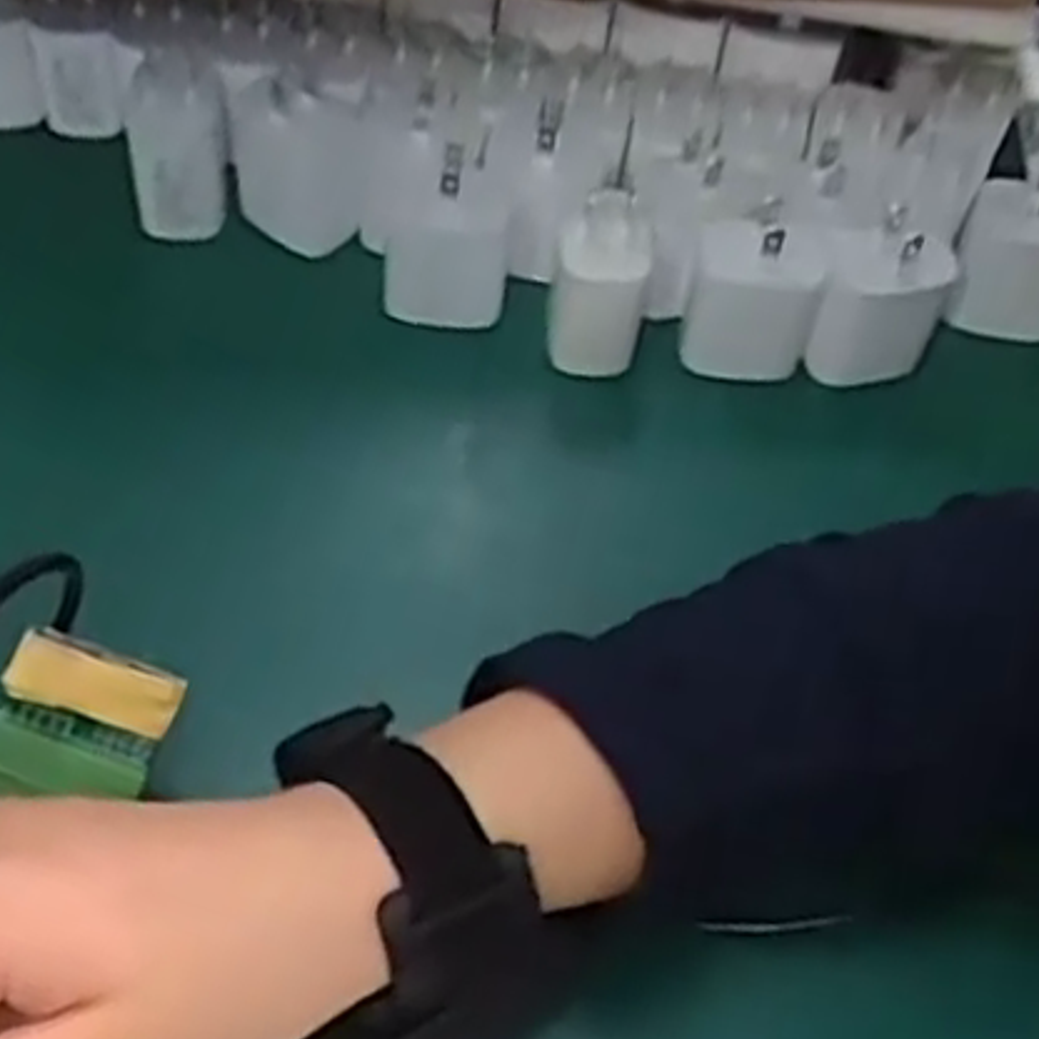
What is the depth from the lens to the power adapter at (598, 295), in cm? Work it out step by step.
Edge pixels: (616, 189), (583, 377)
Actual size across the view ≈ 6.3 cm
Apparent size = √((616 − 583)² + (377 − 189)²) = 191 px
Focal length ≈ 1530 px
Distance = focal length × actual size ÷ apparent size = 1530 × 6.3 ÷ 191 = 50.5 cm
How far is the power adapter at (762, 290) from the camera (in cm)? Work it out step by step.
Edge pixels: (753, 219), (753, 382)
Actual size across the view ≈ 5.3 cm
Apparent size = 382 − 219 = 163 px
Distance = focal length × actual size ÷ apparent size = 1530 × 5.3 ÷ 163 = 49.7 cm
